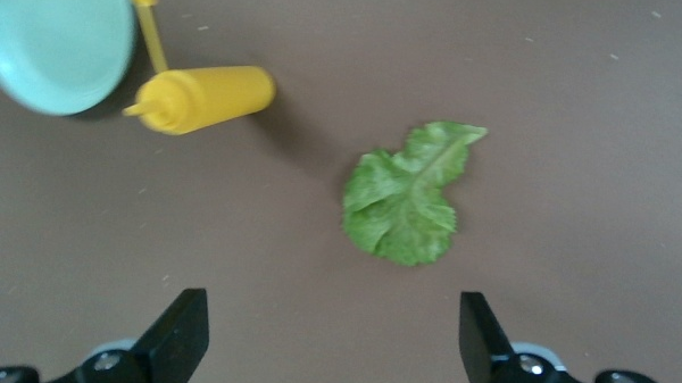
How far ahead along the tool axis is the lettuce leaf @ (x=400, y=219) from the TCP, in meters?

0.26 meters in the pointing direction.

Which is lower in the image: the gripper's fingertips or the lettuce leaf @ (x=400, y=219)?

In the image, the gripper's fingertips appear lower than the lettuce leaf @ (x=400, y=219).

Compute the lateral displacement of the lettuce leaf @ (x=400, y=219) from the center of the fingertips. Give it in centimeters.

Roughly 5 centimeters right for the lettuce leaf @ (x=400, y=219).

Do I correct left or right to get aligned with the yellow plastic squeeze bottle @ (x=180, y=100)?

I'd say left.

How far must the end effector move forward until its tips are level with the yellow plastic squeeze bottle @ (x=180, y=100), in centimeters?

Approx. 15 centimeters.

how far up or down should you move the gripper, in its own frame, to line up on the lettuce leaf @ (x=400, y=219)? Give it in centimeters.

The TCP, moving up or down in gripper coordinates to center on the lettuce leaf @ (x=400, y=219), needs to go 5 centimeters down.

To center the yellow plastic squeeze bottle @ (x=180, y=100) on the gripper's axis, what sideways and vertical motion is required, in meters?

To line the gripper up with the yellow plastic squeeze bottle @ (x=180, y=100) in its own frame, it should move 0.12 meters left and 0.07 meters up.

